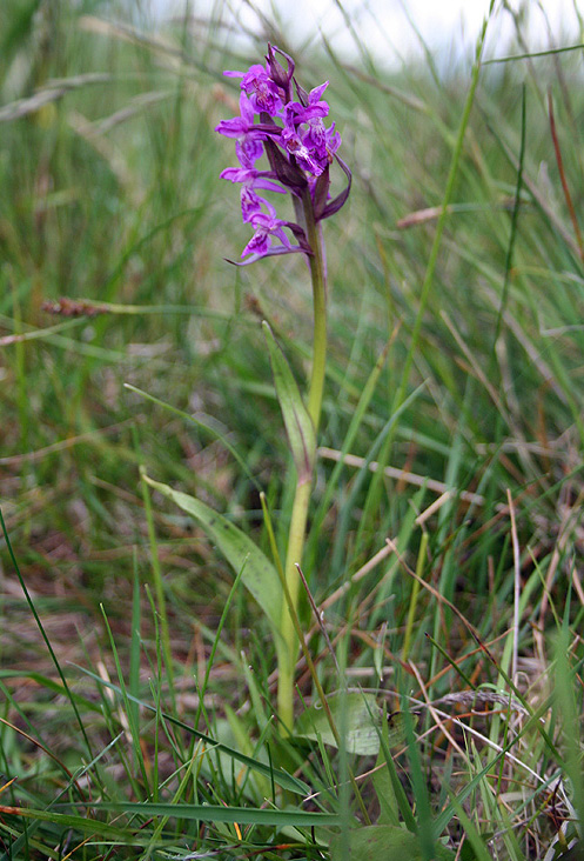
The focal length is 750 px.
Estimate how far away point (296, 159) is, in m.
0.209
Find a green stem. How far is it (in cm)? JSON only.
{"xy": [301, 486], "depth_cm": 23.1}
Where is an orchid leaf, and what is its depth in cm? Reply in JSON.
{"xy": [351, 719], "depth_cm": 21.8}
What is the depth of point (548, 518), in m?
0.289
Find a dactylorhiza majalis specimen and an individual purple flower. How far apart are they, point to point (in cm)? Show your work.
Dactylorhiza majalis specimen: pixel (306, 181), depth ≈ 21.6 cm
Individual purple flower: pixel (243, 132), depth ≈ 21.1 cm
Offset across the image ≈ 2.2 cm
Depth offset = 21.6 − 21.1 = 0.5 cm
Distance = √(offset across the image² + depth offset²) = √(2.2² + 0.5²) = 2.3 cm
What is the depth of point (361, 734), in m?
0.213
